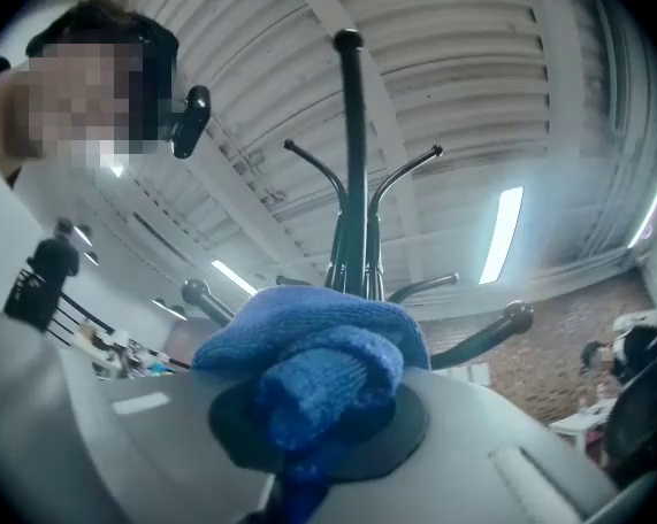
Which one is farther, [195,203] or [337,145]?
[195,203]

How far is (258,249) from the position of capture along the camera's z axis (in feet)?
8.78

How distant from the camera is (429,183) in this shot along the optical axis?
4.845 ft

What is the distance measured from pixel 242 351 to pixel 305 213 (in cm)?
207.7

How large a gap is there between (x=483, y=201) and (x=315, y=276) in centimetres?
250.4

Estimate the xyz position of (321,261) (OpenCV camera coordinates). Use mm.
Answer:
(-108, -9, 2710)

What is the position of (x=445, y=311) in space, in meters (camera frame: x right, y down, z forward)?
(1.774, 0.753, 2.292)

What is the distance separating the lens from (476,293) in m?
2.03

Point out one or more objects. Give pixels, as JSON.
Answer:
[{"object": "pole", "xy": [352, 179]}, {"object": "cloth", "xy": [315, 359]}]

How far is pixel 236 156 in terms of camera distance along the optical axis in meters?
1.55

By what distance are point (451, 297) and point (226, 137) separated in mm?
3373

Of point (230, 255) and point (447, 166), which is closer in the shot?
point (447, 166)

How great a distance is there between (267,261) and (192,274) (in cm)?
189.1

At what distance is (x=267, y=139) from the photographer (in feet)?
4.57

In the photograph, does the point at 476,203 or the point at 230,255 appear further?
the point at 230,255

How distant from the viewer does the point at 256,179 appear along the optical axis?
1752mm

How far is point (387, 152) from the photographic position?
45.37 inches

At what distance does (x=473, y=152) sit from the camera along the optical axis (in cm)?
113.1
